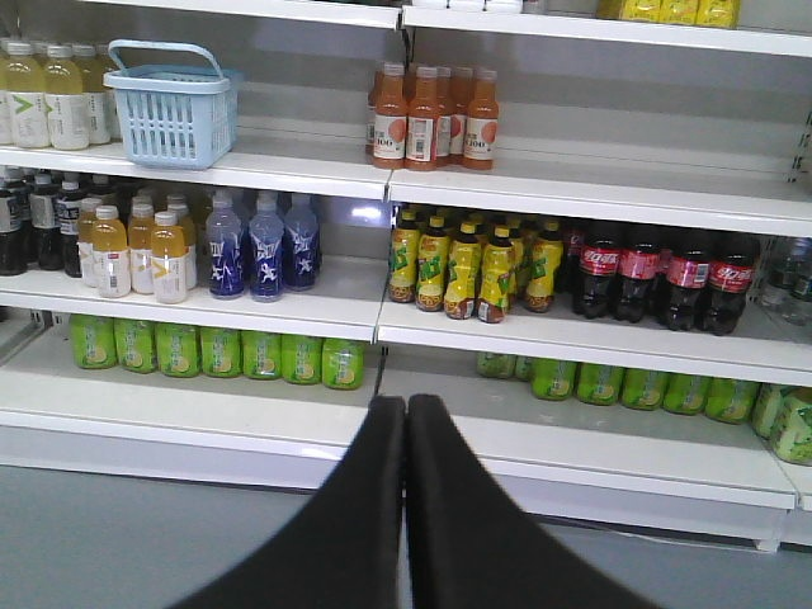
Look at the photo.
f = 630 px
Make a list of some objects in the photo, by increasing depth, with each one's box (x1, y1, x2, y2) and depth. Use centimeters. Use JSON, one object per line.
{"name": "light blue plastic basket", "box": [104, 39, 242, 169], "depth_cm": 109.4}
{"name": "yellow bottle", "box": [44, 44, 89, 150], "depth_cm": 116.3}
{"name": "orange juice bottle", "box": [373, 62, 407, 169], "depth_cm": 121.7}
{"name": "orange juice bottle", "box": [405, 66, 440, 171], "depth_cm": 122.2}
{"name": "orange juice bottle", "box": [462, 69, 499, 170], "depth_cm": 128.6}
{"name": "blue bottle", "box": [207, 189, 245, 299], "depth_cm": 128.7}
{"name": "blue bottle", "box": [250, 190, 284, 302], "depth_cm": 129.0}
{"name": "blue bottle", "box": [283, 193, 318, 291], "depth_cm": 136.8}
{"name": "green beverage can", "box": [705, 378, 759, 424], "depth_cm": 144.8}
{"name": "green beverage can", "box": [156, 322, 200, 378], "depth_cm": 146.2}
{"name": "green beverage can", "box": [662, 373, 710, 415], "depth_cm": 146.5}
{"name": "green beverage can", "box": [322, 337, 364, 390], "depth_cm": 146.9}
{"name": "green beverage can", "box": [114, 318, 157, 373], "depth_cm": 147.0}
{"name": "green beverage can", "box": [69, 313, 117, 369], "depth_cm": 147.1}
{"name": "green beverage can", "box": [620, 368, 669, 411], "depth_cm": 147.2}
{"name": "green beverage can", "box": [282, 335, 324, 384], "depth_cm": 147.6}
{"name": "green beverage can", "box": [199, 326, 242, 378], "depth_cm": 147.9}
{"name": "green beverage can", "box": [577, 363, 624, 406], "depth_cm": 148.1}
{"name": "green beverage can", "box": [241, 330, 282, 379], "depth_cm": 148.8}
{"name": "green beverage can", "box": [532, 358, 577, 401], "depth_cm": 149.4}

